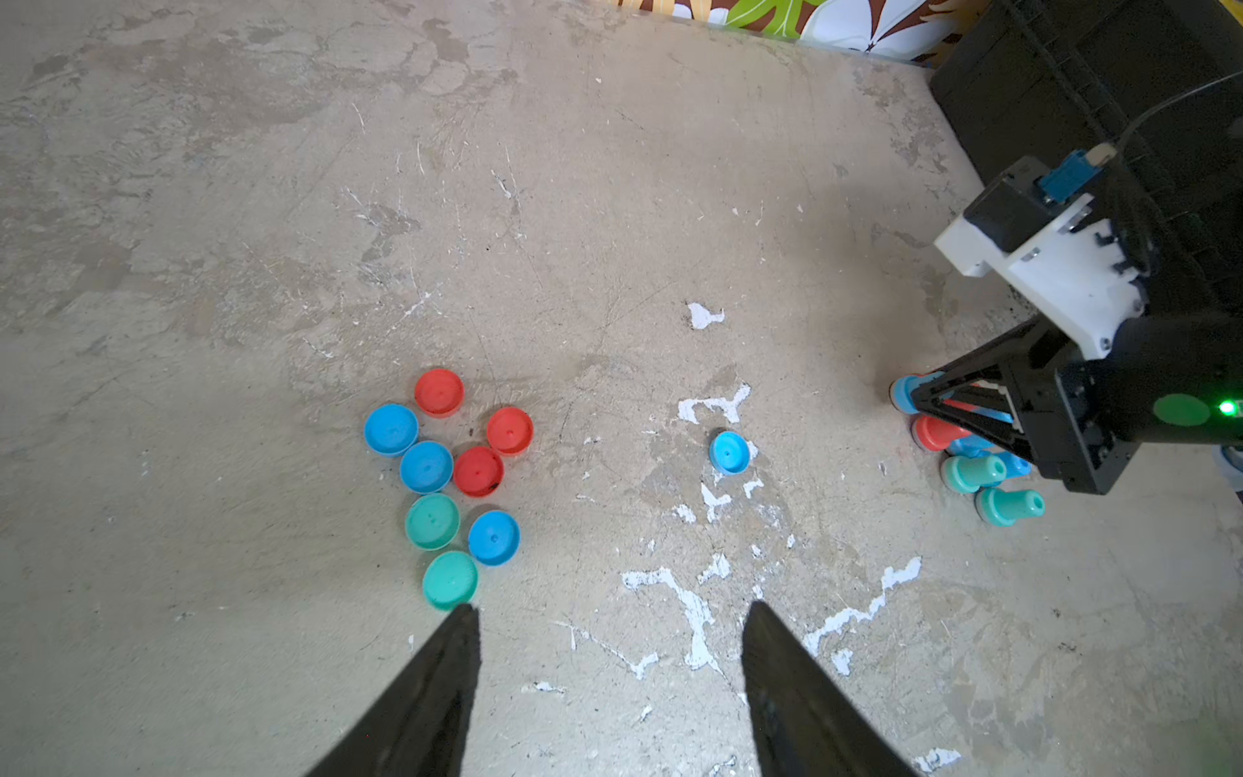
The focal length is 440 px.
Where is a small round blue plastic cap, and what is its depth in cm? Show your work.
Pixel: (494, 532)
Endpoints: (472, 527), (517, 549)
Apparent size = √((517 - 472)² + (549 - 527)²) = 50 px
Actual size ≈ 2.6 cm
Depth = focal length · actual size / apparent size = 440 · 2.6 / 50 = 22.9 cm
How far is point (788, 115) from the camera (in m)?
0.449
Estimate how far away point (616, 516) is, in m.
0.256
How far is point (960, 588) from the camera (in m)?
0.305
